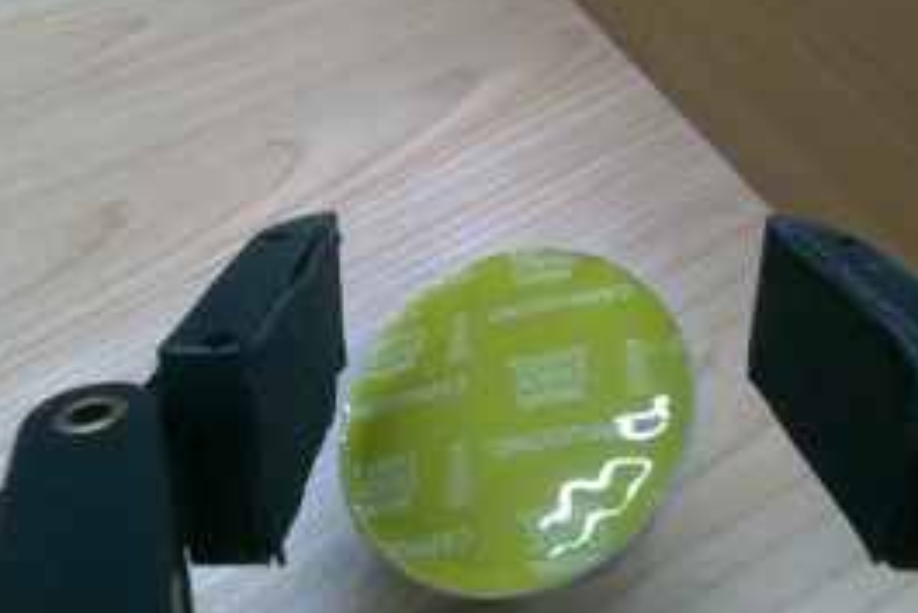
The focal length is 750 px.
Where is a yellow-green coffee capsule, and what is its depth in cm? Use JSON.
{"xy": [521, 420], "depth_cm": 10.3}
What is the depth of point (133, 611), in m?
0.04
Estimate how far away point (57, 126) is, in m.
0.18
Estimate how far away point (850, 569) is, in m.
0.13
